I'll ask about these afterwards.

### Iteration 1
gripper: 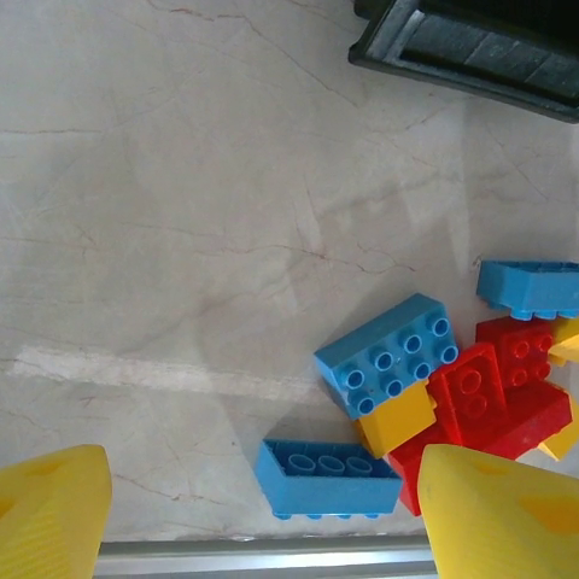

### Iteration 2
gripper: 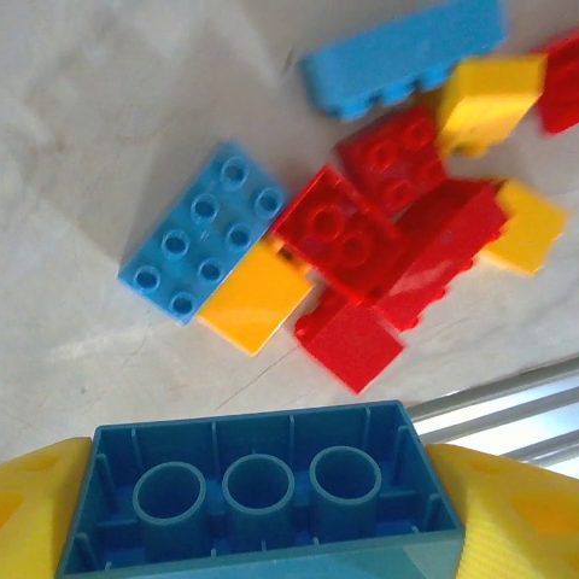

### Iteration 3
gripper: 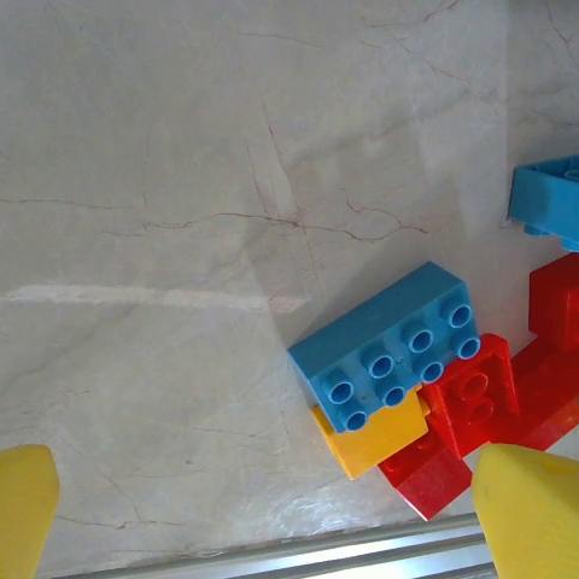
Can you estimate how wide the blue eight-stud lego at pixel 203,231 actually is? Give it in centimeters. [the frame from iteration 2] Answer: 3.1 cm.
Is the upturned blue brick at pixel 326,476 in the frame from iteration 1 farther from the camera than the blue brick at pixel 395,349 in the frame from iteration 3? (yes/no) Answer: Yes.
